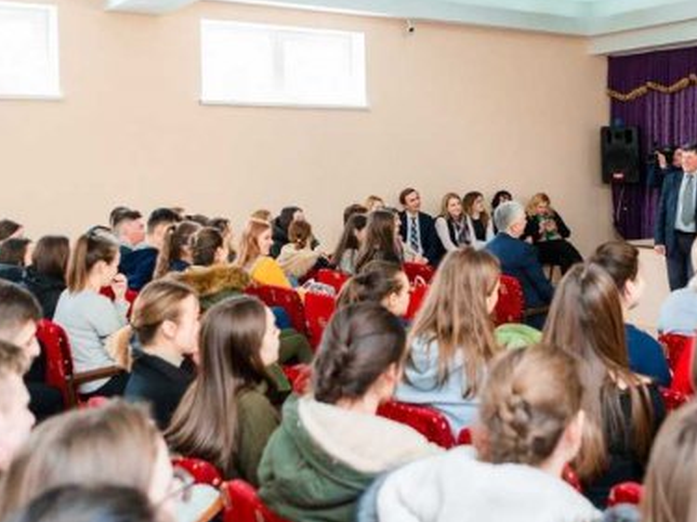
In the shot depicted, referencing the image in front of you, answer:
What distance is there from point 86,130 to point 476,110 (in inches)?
158

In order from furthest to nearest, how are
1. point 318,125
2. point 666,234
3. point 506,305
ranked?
point 318,125 → point 666,234 → point 506,305

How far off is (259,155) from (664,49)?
188 inches

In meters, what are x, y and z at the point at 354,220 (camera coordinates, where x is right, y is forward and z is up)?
(0.04, 5.52, 0.27)

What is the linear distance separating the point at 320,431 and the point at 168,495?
1.45ft

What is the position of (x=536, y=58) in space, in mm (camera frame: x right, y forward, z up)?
(2100, 9284, 2267)

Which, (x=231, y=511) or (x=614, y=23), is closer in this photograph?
(x=231, y=511)

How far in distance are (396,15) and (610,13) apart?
262 centimetres

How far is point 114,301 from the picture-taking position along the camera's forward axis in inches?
161

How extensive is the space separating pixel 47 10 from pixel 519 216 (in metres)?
3.98

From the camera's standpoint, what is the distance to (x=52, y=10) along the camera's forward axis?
6734 mm

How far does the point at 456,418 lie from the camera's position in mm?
2584

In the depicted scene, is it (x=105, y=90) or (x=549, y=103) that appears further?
(x=549, y=103)

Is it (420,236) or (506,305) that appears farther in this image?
(420,236)

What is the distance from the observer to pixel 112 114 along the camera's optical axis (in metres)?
7.08

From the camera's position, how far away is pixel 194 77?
7405 mm

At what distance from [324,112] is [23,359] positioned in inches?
252

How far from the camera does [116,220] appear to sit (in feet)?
19.8

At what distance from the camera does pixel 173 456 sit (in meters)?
2.14

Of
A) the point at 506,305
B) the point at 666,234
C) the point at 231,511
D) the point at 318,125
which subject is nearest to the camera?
the point at 231,511

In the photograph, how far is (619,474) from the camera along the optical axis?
2.11 metres

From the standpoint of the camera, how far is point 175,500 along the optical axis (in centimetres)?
171

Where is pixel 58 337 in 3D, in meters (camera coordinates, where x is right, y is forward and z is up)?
(-1.13, 3.53, -0.29)
